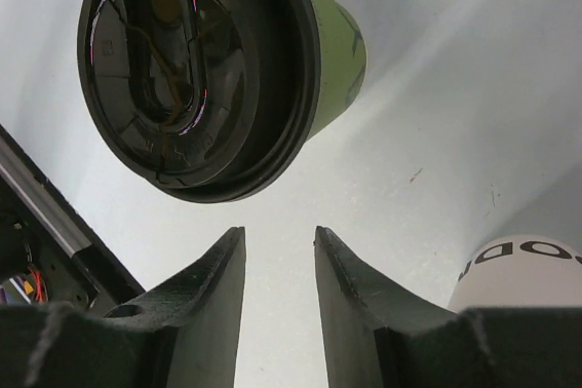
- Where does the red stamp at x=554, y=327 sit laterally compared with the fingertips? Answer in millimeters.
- The camera can't see the red stamp from here.
